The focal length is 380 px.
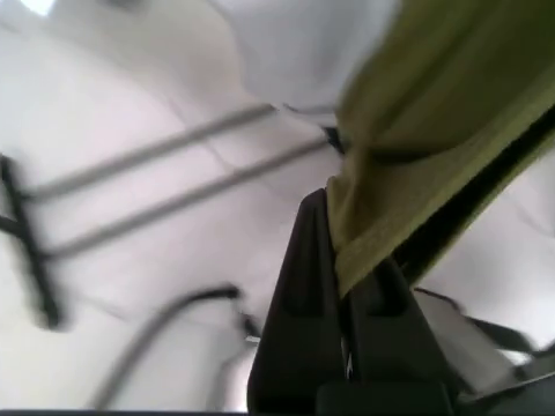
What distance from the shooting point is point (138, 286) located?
0.782m

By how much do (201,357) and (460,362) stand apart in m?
0.472

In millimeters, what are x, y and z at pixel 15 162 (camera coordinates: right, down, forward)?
(-586, -102, 860)

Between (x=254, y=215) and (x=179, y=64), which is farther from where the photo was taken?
(x=179, y=64)

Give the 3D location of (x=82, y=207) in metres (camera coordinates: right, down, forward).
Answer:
(-0.425, -0.001, 0.835)

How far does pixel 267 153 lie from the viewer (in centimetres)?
91.6

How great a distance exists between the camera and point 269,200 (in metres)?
0.872

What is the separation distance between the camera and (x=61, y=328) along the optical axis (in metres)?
0.742

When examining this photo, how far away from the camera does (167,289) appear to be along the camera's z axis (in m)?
0.785

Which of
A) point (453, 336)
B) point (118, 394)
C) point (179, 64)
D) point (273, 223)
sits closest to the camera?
point (453, 336)

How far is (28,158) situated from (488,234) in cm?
109.2

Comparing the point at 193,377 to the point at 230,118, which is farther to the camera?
the point at 230,118

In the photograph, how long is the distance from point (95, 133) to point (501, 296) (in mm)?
1023

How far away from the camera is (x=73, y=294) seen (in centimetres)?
76.8

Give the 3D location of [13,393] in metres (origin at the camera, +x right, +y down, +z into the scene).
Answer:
(-0.482, 0.340, 0.698)

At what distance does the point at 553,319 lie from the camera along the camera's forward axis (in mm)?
826

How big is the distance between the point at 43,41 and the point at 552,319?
4.677 feet

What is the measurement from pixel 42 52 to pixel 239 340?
0.870 meters

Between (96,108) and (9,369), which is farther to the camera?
(96,108)

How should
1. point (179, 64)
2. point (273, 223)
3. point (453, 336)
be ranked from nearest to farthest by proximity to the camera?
point (453, 336) → point (273, 223) → point (179, 64)

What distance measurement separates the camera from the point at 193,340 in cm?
75.3

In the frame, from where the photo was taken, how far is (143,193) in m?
0.855

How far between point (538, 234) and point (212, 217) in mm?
797
